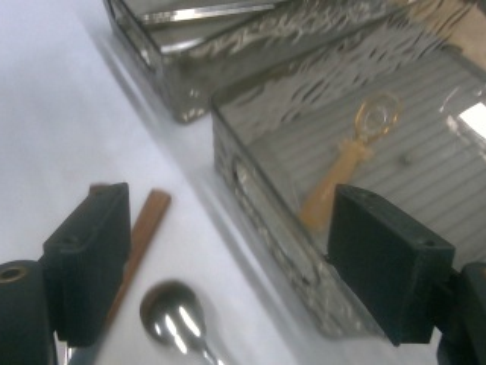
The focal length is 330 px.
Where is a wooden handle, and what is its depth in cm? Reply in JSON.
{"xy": [143, 231], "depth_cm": 23.0}
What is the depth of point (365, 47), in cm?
23.9
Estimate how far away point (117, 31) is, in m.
0.31
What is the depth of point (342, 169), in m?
0.24
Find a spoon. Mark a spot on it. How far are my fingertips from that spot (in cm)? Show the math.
Where the fingertips would meet: at (226, 201), depth ≈ 11.2 cm
Spoon: at (176, 318), depth ≈ 21.1 cm
Forward = object depth - fingertip depth = 21.1 - 11.2 = 9.9 cm
Right of the fingertips ≈ -2.4 cm
Down from the fingertips ≈ 8.0 cm
Total distance = sqrt(forward^2 + right^2 + down^2) = sqrt(9.9^2 + (-2.4)^2 + 8.0^2) = 13.0 cm
